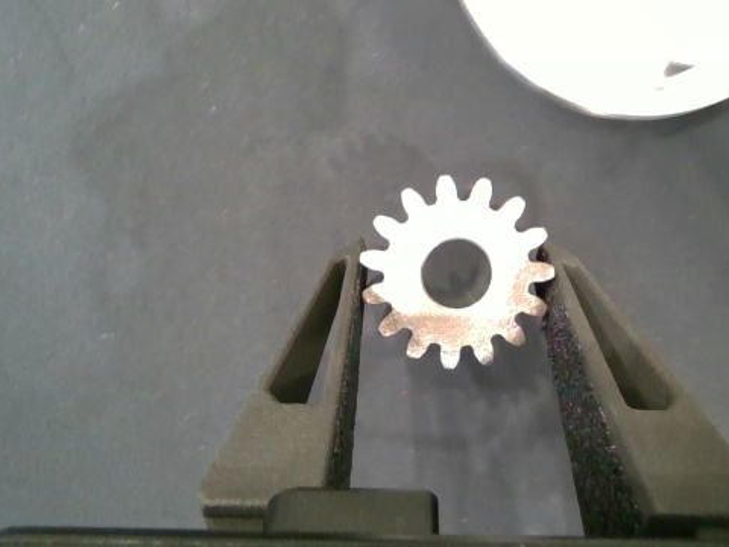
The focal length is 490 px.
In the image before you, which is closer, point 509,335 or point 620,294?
point 509,335

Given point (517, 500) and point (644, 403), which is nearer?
point (644, 403)

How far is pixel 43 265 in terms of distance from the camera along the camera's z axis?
7.36 inches

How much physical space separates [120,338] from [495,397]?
0.14m

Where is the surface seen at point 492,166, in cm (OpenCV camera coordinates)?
(4.7, -3.9, 17.6)

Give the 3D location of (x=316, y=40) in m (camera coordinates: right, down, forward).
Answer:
(-0.017, -0.083, 0.177)

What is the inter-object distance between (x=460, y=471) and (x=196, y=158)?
151 millimetres

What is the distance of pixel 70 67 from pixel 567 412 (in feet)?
0.64

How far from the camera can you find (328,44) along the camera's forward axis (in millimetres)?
177

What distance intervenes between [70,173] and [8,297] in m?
0.05

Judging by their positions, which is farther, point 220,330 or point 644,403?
point 220,330

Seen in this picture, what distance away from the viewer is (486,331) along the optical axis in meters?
0.10

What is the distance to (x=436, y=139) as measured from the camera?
176 mm

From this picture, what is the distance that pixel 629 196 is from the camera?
17.4 centimetres

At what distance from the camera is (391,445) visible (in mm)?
184

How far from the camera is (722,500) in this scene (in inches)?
2.35

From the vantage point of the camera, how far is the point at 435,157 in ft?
0.58

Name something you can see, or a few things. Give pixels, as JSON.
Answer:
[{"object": "larger gear", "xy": [456, 274]}]
